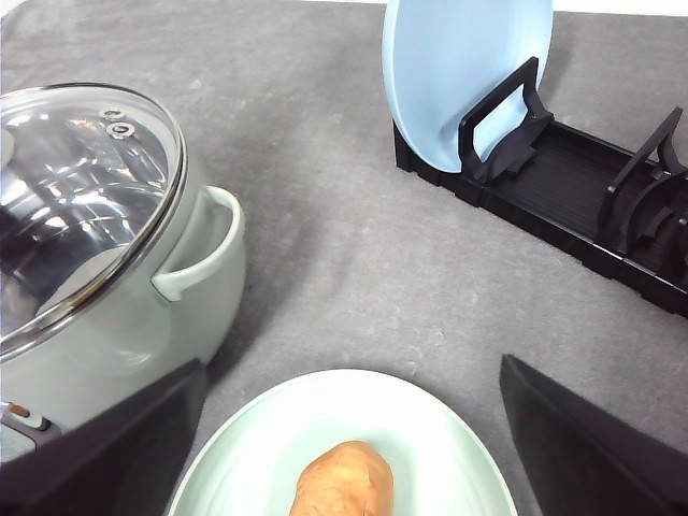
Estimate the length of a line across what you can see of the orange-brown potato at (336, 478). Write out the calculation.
True size ≈ 5.1 cm
Edges: (299, 478), (391, 478)
Size in pixels = 391 - 299 = 92 px
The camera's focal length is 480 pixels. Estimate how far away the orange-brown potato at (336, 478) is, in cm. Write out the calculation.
Depth = focal length × true size / size in pixels = 480 × 5.1 / 92 = 26.6 cm
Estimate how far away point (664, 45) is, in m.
0.53
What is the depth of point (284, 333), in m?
0.38
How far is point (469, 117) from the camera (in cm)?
38.0
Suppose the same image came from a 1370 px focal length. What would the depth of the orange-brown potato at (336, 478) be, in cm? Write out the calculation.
Depth = focal length × true size / size in pixels = 1370 × 5.1 / 92 = 75.9 cm
